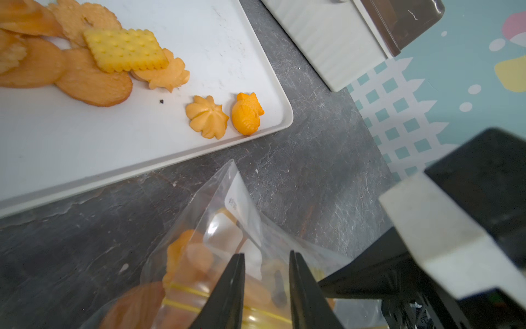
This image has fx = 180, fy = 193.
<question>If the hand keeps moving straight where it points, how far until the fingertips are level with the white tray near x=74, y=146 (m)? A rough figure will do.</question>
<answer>0.04m.</answer>
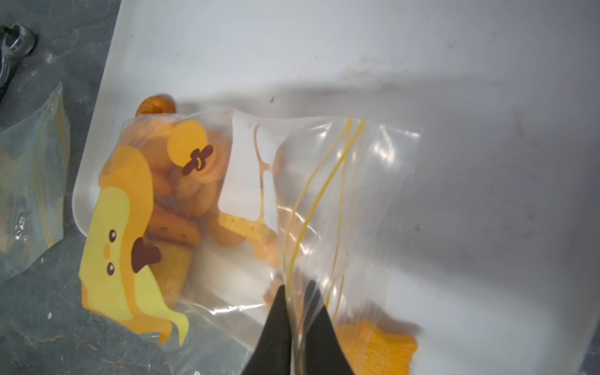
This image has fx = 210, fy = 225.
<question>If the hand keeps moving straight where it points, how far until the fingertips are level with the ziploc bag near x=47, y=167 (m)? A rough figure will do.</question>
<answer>0.17m.</answer>
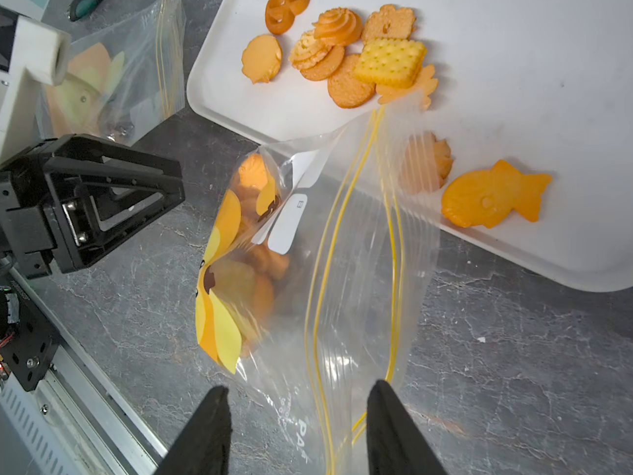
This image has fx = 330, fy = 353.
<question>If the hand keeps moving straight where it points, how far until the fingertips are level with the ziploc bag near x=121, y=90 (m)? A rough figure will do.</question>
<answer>0.36m.</answer>
